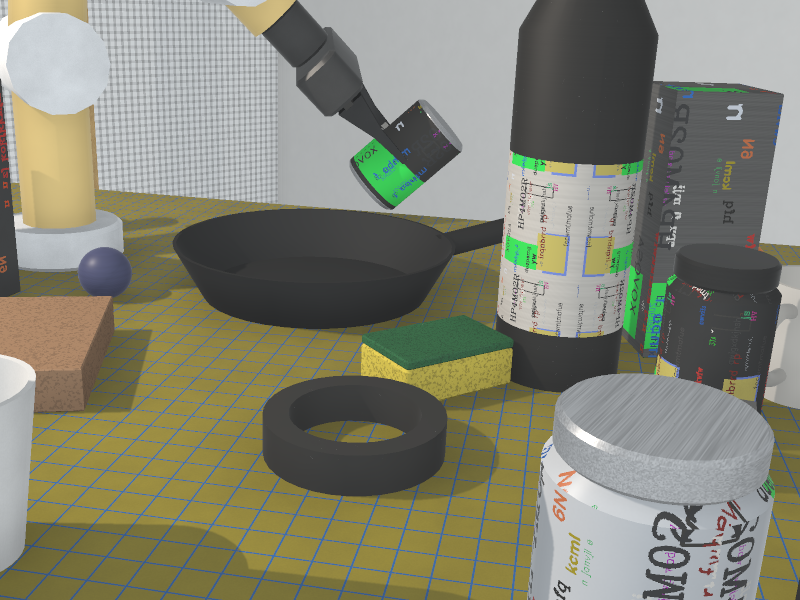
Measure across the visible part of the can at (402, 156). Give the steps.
Actual size ≈ 11.3 cm
Endpoints: (364, 189), (444, 121)
Size in the image = sqrt((444 - 364)^2 + (189 - 121)^2) = 105 px
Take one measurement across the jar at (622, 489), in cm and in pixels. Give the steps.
Actual size ≈ 7.2 cm
Endpoints: (539, 482), (772, 504)
Size in the image = sqrt((772 - 539)^2 + (504 - 482)^2) = 234 px
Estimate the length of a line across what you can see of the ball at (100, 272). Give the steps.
Actual size ≈ 4.1 cm
Endpoints: (78, 272), (131, 272)
Size in the image = 131 - 78 = 53 px
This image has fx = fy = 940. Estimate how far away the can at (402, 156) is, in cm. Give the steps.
Depth = focal length * actual size / size in the image = 940 * 11.3 / 105 = 101.2 cm
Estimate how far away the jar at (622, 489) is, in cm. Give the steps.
Depth = focal length * actual size / size in the image = 940 * 7.2 / 234 = 28.9 cm
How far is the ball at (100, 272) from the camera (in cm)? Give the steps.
Depth = focal length * actual size / size in the image = 940 * 4.1 / 53 = 72.7 cm
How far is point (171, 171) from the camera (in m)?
4.253
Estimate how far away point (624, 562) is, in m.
0.284
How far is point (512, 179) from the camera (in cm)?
62.2
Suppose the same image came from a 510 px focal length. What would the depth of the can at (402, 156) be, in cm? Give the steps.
Depth = focal length * actual size / size in the image = 510 * 11.3 / 105 = 54.9 cm
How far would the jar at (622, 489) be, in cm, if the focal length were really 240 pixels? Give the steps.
Depth = focal length * actual size / size in the image = 240 * 7.2 / 234 = 7.4 cm
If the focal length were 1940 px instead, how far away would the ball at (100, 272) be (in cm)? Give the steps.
Depth = focal length * actual size / size in the image = 1940 * 4.1 / 53 = 150.1 cm
